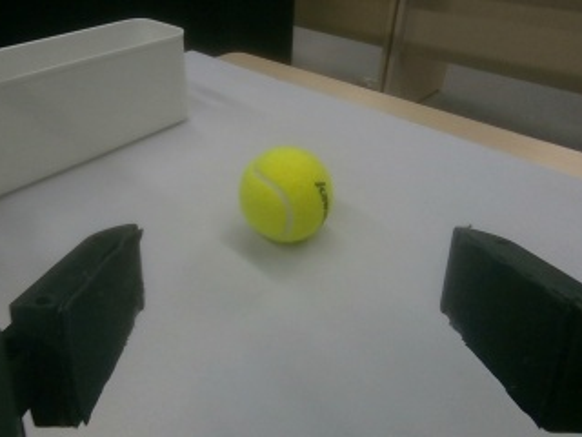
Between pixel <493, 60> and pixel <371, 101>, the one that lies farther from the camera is pixel <493, 60>.
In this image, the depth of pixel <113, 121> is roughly 0.37 m.
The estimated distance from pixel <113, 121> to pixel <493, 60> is 1.55 m.
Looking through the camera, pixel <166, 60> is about 0.39 m away.
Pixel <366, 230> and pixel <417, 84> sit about 1.94 m from each other.
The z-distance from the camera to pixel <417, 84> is 2.04 m.
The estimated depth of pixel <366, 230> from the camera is 0.31 m.
